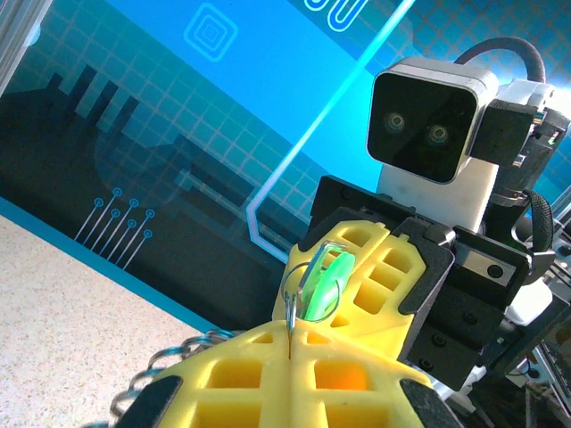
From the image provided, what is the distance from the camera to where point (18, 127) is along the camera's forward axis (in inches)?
24.77

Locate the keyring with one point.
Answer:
(291,311)

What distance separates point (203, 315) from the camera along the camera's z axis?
2.466 feet

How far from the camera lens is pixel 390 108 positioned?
0.142 meters

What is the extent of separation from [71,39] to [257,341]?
712 millimetres

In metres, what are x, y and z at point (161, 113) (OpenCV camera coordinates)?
(-0.229, -0.184, 0.637)

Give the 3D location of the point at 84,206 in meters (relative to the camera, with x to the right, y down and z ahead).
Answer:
(-0.394, -0.014, 0.675)

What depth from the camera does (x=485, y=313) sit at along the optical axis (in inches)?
5.95

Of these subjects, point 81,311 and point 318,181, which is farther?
point 318,181

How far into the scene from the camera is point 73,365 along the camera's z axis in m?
0.460

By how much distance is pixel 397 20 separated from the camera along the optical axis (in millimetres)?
613

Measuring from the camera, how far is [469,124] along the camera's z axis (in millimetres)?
126

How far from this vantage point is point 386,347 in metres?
0.110

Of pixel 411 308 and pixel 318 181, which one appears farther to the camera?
pixel 318 181

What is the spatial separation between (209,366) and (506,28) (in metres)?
0.790

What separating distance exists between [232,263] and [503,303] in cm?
61.4

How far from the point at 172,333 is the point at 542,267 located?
1.904 feet

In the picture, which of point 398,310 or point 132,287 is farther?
point 132,287

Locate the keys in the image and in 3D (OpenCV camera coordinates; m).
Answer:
(325, 289), at (0.012, 0.023, 0.103)
